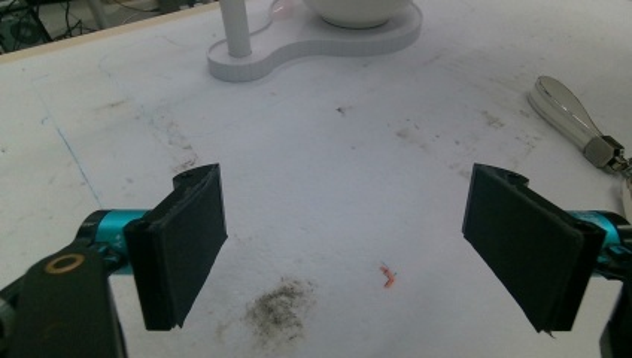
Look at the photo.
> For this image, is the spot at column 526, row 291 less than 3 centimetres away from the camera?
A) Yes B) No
B)
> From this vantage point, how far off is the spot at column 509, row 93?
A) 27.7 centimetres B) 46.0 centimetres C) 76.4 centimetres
A)
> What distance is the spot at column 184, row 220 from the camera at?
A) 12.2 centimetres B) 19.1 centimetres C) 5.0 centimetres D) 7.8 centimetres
D)
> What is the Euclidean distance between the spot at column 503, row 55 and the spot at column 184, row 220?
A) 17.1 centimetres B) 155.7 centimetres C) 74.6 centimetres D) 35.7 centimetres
D)
